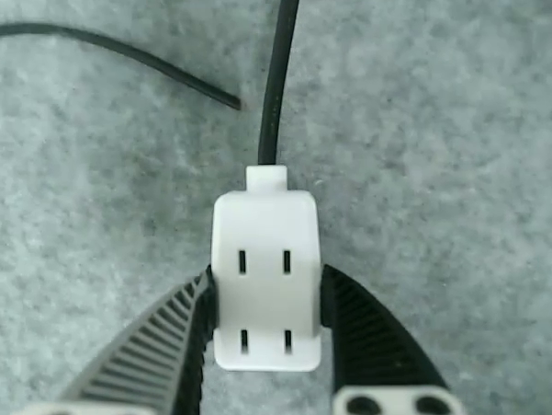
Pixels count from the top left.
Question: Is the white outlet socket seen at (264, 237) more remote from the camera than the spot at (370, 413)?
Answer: yes

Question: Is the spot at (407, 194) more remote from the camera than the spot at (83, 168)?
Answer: no

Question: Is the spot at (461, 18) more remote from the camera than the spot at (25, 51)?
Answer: no

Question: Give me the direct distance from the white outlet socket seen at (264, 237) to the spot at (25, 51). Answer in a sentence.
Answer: The estimated distance from the spot at (25, 51) to the white outlet socket seen at (264, 237) is 5.0 inches.

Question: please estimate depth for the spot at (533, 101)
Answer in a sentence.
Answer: In this image, the depth of the spot at (533, 101) is roughly 5.1 inches.

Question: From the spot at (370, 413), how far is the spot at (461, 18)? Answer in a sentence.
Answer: Measured point to point, the spot at (370, 413) and the spot at (461, 18) are 4.6 inches apart.

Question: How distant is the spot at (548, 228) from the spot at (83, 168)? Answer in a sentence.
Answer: As the crow flies, the spot at (83, 168) to the spot at (548, 228) is 6.7 inches.

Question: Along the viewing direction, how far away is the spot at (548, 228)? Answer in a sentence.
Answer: The spot at (548, 228) appears at a camera distance of 5.3 inches.

